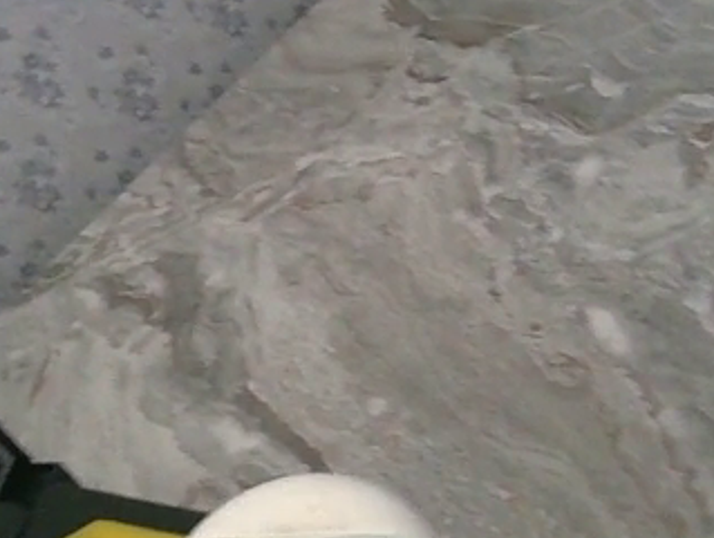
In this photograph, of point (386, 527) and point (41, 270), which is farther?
point (41, 270)

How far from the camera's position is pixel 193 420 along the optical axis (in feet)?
1.58

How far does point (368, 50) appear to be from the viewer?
0.68 meters

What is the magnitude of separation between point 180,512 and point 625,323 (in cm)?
27.2

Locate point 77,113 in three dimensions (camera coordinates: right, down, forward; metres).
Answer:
(-0.234, -0.130, 0.717)

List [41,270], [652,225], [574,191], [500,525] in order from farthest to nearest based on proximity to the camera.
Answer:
[41,270], [574,191], [652,225], [500,525]

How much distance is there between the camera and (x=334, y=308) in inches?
19.39

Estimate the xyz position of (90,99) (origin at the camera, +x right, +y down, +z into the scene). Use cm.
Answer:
(-22.4, -14.2, 72.1)

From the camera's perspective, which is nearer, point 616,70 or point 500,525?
point 500,525

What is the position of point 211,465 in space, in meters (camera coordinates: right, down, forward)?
(-0.076, 0.102, 0.453)

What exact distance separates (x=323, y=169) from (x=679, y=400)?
0.30 m

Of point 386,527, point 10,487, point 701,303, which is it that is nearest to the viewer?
point 386,527

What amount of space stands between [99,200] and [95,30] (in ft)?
0.47

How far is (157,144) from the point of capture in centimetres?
77.1

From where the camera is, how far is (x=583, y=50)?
55.2 centimetres

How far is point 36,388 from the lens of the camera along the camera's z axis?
0.57 metres

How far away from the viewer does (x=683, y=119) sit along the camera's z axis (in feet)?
1.55

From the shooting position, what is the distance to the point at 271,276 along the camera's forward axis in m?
0.54

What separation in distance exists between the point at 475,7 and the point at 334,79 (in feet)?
0.38

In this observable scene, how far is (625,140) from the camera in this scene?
1.578ft

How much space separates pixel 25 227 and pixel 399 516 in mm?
639

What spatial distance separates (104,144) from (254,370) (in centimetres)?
34.1
